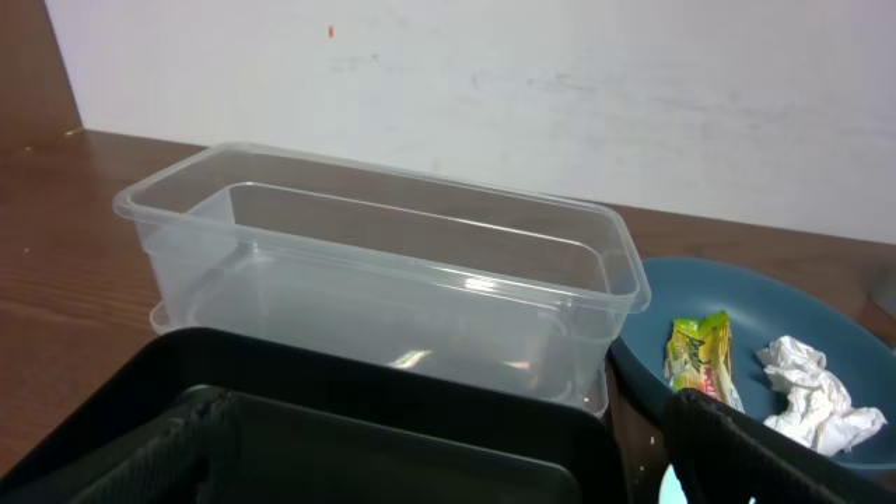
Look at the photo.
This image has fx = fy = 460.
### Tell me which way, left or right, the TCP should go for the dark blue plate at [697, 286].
Right.

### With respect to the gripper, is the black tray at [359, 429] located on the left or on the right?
Left.

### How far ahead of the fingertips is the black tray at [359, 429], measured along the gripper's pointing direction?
128 mm.

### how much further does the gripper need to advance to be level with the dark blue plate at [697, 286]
278 mm.

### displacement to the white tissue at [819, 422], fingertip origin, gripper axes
Right: 240 mm; down: 156 mm; forward: 145 mm.

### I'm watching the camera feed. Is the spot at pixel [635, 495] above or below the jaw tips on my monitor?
Below.

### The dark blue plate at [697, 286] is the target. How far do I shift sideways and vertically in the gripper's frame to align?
Right: 219 mm; down: 131 mm.

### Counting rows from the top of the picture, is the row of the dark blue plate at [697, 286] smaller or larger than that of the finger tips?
Smaller.

